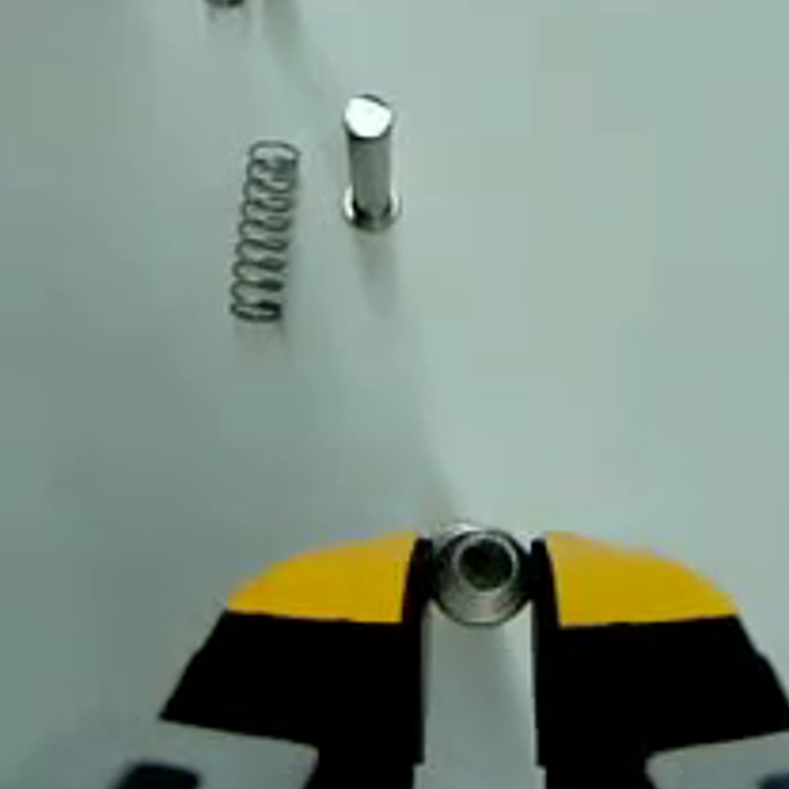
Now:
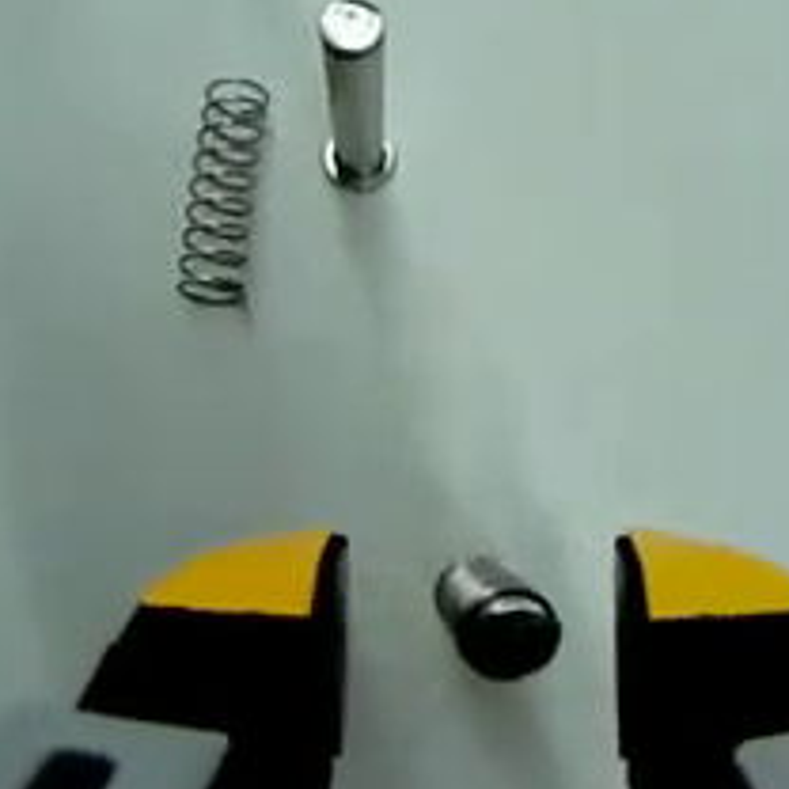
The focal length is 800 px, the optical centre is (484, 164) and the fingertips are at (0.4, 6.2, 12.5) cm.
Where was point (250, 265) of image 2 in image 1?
[286, 290]
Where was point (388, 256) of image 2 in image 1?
[398, 285]
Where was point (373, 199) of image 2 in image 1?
[383, 237]
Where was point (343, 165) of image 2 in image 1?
[358, 209]
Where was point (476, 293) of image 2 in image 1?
[466, 316]
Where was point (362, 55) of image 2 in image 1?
[376, 139]
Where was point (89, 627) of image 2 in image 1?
[164, 632]
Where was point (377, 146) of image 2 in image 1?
[386, 196]
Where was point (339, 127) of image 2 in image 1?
[356, 182]
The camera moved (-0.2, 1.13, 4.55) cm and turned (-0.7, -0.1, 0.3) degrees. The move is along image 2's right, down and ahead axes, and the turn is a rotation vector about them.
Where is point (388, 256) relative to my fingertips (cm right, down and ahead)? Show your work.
Match in image 1: (398, 285)
Lens distortion: too large to triangulate
Depth by eye ~ 18.2 cm
Right of the camera = (x - centre x) * depth / focal length = (388 - 484) * 18.2 / 800 = -2.2 cm
Down from the camera = (y - centre y) * depth / focal length = (256 - 164) * 18.2 / 800 = 2.1 cm
From the fingertips = (right, down, depth) - fingertips = (-2.2, 2.1, 18.2) - (0.4, 6.2, 12.5) = (-2.6, -4.1, 5.7) cm
Between the fingers? no
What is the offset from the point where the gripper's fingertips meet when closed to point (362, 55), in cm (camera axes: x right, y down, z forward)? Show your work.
Match in image 1: (376, 139)
Lens distortion: small
With the camera's turn undone = (376, 139) rotated by (0.7, 0.1, -0.3) degrees = (377, 130)
Shift in y = 130 - 55 = 75 px
Pixels from centre = 130 - 164 = -34 px
Depth = (focal length * move down - pixels from centre * move ahead) / shift = (800 * 1.13 - (-34) * 4.55) / 75 = (904 - (-154.7)) / 75 = 1058.7 / 75 = 14.1 cm
Right of the camera = (x - centre x) * depth / focal length = (362 - 484) * 14.1 / 800 = -2.2 cm
Down from the camera = (y - centre y) * depth / focal length = (55 - 164) * 14.1 / 800 = -1.9 cm
From the fingertips = (right, down, depth) - fingertips = (-2.2, -1.9, 14.1) - (0.4, 6.2, 12.5) = (-2.6, -8.1, 1.6) cm
Between the fingers? no
